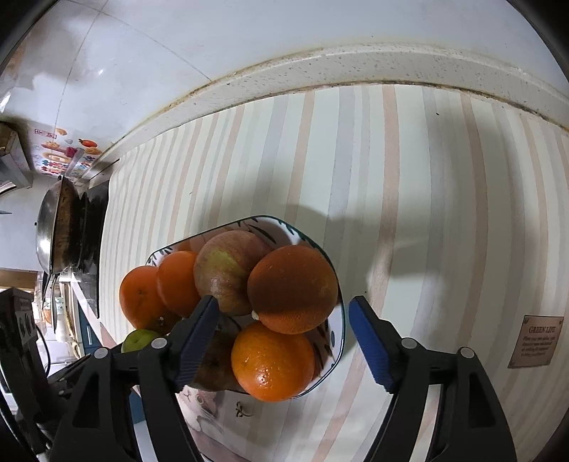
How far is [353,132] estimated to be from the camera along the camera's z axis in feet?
0.57

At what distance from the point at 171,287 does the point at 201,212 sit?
10.9cm

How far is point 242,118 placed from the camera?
238 millimetres

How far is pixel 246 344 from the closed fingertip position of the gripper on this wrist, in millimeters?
43

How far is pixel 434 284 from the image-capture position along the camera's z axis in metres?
0.13

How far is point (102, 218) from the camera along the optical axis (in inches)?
17.84

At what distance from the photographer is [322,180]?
7.26 inches

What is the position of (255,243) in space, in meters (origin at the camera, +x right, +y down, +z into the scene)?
(-0.019, 0.001, 0.152)

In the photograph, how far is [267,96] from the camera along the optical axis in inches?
8.87

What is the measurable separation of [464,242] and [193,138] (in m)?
0.35

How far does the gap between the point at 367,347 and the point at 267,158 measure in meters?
0.19

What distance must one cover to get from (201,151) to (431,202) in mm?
274

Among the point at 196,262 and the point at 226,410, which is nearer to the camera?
the point at 196,262

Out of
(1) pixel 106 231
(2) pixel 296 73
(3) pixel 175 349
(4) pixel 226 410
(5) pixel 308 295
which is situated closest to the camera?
(3) pixel 175 349

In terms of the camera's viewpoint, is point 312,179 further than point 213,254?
Yes

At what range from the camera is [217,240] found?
151mm

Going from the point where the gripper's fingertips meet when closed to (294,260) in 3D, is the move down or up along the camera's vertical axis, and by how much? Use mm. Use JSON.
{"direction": "up", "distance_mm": 26}

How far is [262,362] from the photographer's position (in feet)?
0.41

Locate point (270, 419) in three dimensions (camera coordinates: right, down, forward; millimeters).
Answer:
(-13, 192, 179)

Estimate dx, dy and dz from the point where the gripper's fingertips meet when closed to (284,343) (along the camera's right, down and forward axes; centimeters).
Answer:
(0.0, 2.9, 0.1)

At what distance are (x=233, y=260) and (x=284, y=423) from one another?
18.5cm

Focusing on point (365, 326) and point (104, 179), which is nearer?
point (365, 326)

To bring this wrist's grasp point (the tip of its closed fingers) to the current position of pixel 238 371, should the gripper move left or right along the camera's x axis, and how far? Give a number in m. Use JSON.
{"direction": "left", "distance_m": 0.033}

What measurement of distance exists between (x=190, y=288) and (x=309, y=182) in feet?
0.45

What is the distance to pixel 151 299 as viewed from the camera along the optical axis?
18.2 cm

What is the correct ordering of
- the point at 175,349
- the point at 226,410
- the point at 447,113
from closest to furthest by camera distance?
1. the point at 175,349
2. the point at 447,113
3. the point at 226,410

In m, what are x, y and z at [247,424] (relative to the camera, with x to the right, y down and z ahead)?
(-0.042, 0.218, 0.191)
